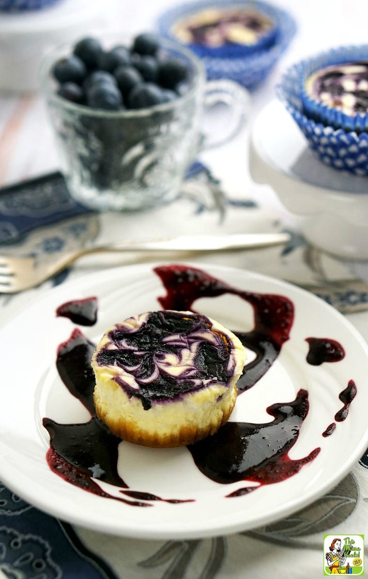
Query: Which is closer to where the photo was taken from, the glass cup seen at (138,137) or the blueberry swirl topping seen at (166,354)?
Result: The blueberry swirl topping.
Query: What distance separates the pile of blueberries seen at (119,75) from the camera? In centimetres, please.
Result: 52.0 cm.
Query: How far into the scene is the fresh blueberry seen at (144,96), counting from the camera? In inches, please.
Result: 20.0 in.
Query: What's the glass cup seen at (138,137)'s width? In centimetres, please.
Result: 10.8 cm.
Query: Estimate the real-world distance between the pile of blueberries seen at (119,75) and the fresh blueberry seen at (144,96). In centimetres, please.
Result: 2.2 cm.
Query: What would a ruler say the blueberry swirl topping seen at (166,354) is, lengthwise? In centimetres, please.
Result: 5.8 cm.
